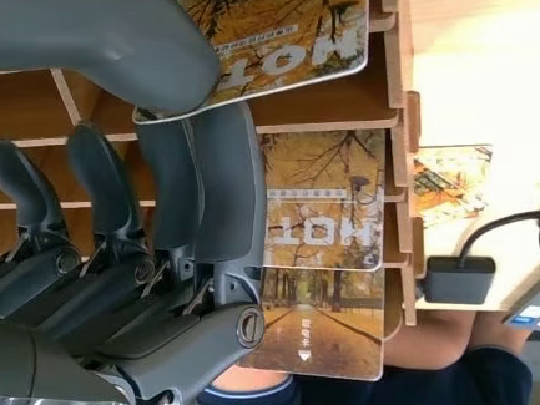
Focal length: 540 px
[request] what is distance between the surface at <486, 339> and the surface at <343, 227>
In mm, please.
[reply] 584 millimetres
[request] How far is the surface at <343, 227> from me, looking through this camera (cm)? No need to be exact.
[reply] 16 centimetres
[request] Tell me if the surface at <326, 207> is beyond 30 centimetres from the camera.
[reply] nope
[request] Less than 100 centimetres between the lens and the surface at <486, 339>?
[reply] yep
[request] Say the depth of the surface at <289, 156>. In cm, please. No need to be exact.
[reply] 16 centimetres
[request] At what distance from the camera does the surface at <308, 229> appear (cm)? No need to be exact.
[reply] 16 centimetres
